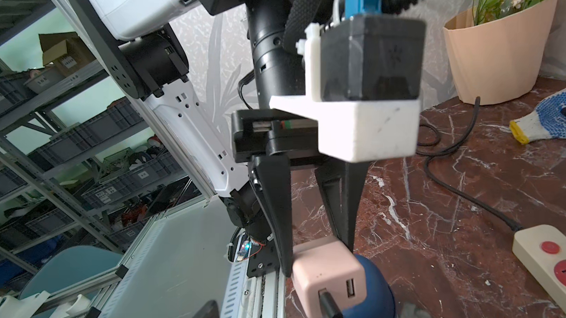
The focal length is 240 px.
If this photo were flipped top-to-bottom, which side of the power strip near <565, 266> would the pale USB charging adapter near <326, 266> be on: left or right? left
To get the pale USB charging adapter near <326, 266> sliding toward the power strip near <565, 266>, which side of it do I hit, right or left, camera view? left
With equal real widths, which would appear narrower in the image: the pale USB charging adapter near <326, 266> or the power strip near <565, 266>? the power strip
